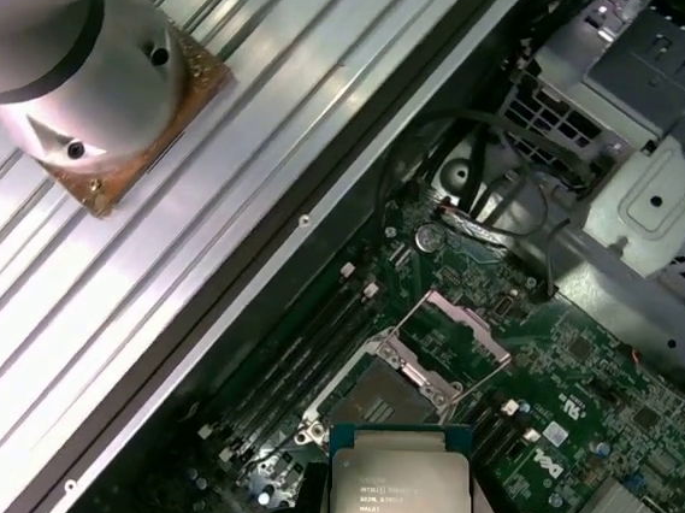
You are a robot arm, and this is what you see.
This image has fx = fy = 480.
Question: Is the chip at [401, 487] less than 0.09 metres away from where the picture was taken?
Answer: no

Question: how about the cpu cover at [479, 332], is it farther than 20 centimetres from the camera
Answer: yes

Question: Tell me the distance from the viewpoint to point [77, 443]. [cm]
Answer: Its depth is about 18.4 centimetres.

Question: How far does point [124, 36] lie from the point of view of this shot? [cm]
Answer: Close to 31.5 centimetres.

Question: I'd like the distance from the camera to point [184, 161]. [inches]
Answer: About 15.0 inches.

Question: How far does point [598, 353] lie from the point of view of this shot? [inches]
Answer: I'd estimate 12.4 inches.

